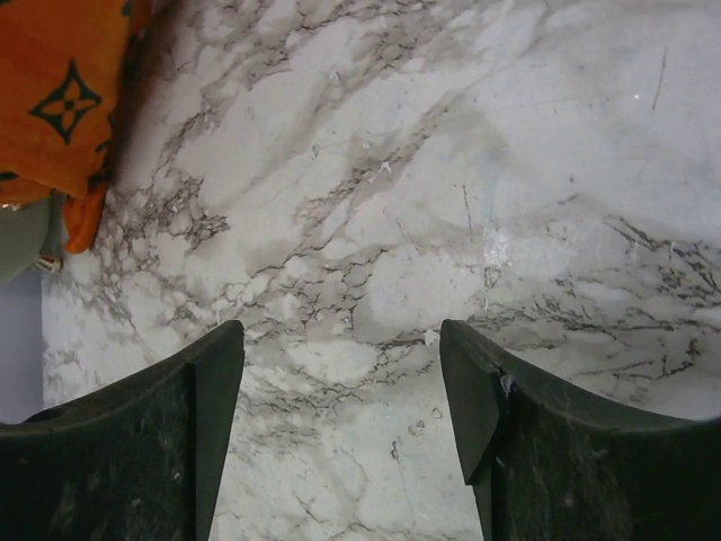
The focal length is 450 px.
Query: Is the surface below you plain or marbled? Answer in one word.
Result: Marbled
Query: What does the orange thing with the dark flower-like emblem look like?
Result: A piece of patterned fabric
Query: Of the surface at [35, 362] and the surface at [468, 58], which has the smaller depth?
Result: surface at [468, 58]
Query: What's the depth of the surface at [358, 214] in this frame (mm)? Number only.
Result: 246
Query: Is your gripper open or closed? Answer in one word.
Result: Open
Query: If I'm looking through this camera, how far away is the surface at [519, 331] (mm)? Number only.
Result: 186
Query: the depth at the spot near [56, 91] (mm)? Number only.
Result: 360
